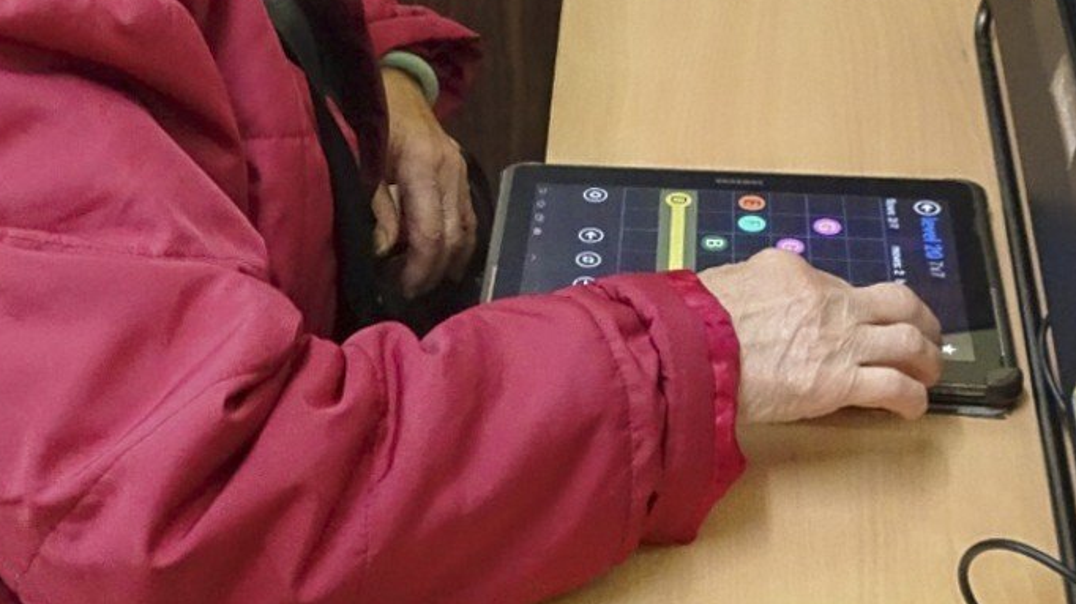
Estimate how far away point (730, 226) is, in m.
0.993
